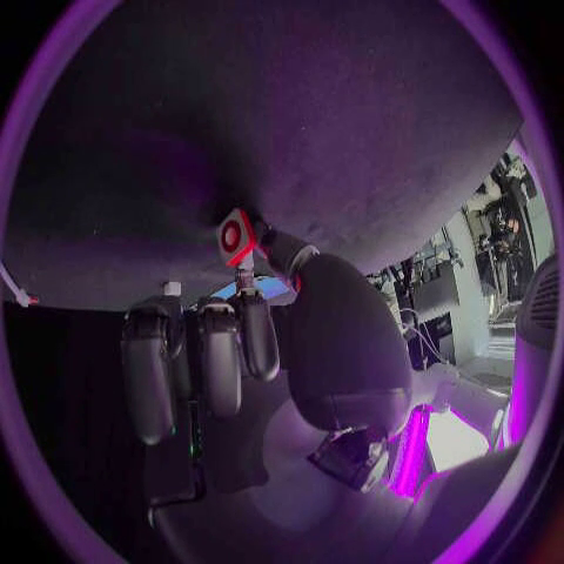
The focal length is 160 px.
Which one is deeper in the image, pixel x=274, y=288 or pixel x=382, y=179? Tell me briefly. pixel x=274, y=288
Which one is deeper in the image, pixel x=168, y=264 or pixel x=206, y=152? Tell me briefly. pixel x=168, y=264
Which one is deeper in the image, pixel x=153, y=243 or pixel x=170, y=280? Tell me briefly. pixel x=170, y=280
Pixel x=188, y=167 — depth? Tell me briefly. 0.064 m, roughly.
